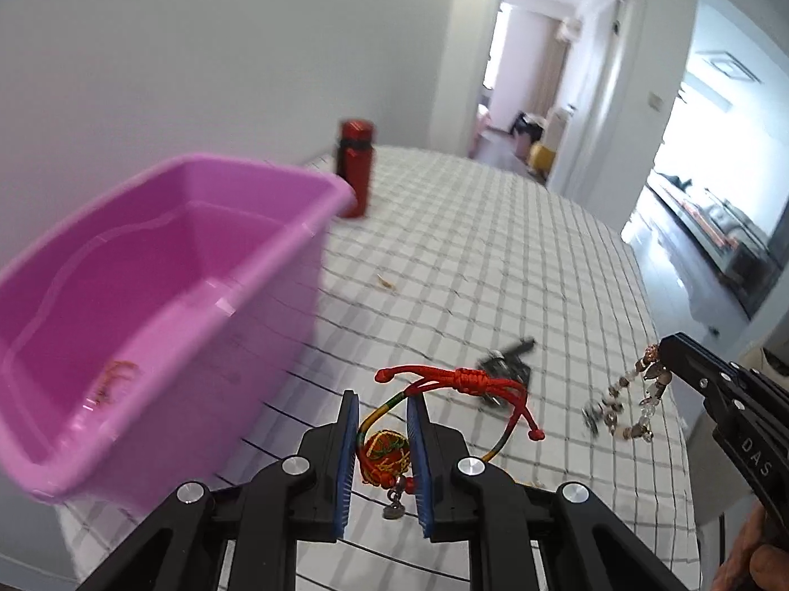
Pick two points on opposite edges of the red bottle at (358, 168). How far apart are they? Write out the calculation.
Actual size ≈ 6.5 cm
Edges: (335, 167), (372, 170)
Size in the image = √((372 - 335)² + (170 - 167)²) = 37 px
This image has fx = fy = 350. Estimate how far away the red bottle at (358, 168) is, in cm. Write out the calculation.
Depth = focal length × actual size / size in the image = 350 × 6.5 / 37 = 61.5 cm
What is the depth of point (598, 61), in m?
1.526
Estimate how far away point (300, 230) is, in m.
0.240
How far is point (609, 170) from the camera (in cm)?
171.2
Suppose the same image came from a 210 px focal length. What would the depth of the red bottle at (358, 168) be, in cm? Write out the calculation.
Depth = focal length × actual size / size in the image = 210 × 6.5 / 37 = 36.9 cm
